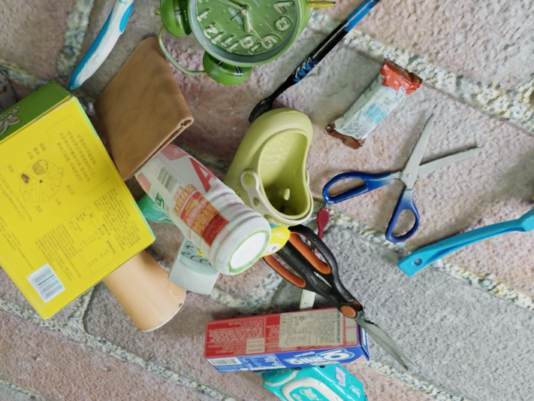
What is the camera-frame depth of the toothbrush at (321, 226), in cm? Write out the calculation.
Opposite edges: (326, 206), (305, 309)
Actual size parallel to the image plane ≈ 12.6 cm
Size in the image = √((326 - 305)² + (309 - 206)²) = 105 px
Focal length ≈ 690 px
Depth = focal length · actual size / size in the image = 690 · 12.6 / 105 = 82.8 cm
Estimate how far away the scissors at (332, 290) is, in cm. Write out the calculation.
Opposite edges: (266, 255), (408, 368)
Actual size parallel to the image plane ≈ 21.3 cm
Size in the image = √((408 - 266)² + (368 - 255)²) = 181 px
Depth = focal length · actual size / size in the image = 690 · 21.3 / 181 = 81.2 cm
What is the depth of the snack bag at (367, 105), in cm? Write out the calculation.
Opposite edges: (405, 70), (341, 140)
Actual size parallel to the image plane ≈ 9.3 cm
Size in the image = √((405 - 341)² + (140 - 70)²) = 95 px
Depth = focal length · actual size / size in the image = 690 · 9.3 / 95 = 67.5 cm
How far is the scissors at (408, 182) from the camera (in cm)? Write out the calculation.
Opposite edges: (318, 234), (481, 148)
Actual size parallel to the image plane ≈ 19.5 cm
Size in the image = √((481 - 318)² + (234 - 148)²) = 184 px
Depth = focal length · actual size / size in the image = 690 · 19.5 / 184 = 73.1 cm
